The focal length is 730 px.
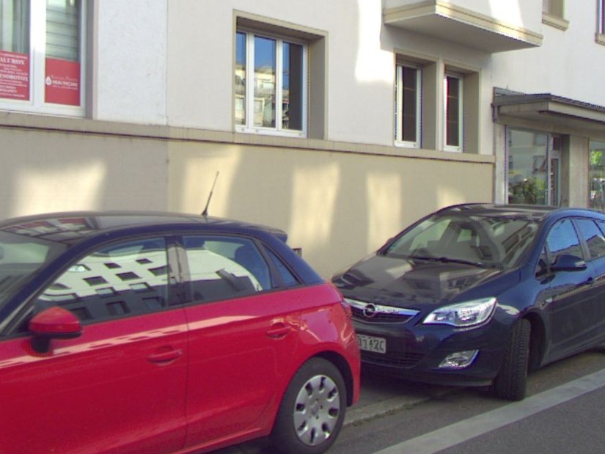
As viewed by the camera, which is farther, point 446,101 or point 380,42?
point 446,101

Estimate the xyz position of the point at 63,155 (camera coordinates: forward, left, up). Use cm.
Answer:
(759, 258, 74)

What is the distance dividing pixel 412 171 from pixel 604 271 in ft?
18.4

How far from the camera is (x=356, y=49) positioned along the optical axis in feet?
37.3

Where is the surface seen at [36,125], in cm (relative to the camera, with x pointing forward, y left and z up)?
(728, 278, 102)

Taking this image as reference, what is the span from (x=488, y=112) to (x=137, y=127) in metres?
8.32

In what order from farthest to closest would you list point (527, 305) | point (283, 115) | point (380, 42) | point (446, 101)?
point (446, 101), point (283, 115), point (380, 42), point (527, 305)

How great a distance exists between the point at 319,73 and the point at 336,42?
52 centimetres

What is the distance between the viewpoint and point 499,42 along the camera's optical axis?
14.2 m

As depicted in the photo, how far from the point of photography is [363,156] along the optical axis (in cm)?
1158

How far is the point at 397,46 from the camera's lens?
40.1ft

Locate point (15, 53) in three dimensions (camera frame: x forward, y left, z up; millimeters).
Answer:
(7389, 3070, 1784)

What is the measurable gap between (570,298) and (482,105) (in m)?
8.22

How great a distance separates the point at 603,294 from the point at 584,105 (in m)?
8.63

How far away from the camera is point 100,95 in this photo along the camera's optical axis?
314 inches

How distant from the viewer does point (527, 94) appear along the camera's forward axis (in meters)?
14.2

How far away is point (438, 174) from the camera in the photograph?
521 inches

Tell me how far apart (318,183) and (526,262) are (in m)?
4.77

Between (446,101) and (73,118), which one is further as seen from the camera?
(446,101)

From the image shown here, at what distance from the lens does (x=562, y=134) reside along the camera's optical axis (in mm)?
17337

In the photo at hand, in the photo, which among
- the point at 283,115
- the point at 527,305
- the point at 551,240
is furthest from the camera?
the point at 283,115

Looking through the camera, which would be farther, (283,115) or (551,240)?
(283,115)

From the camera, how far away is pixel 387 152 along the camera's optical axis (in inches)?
475
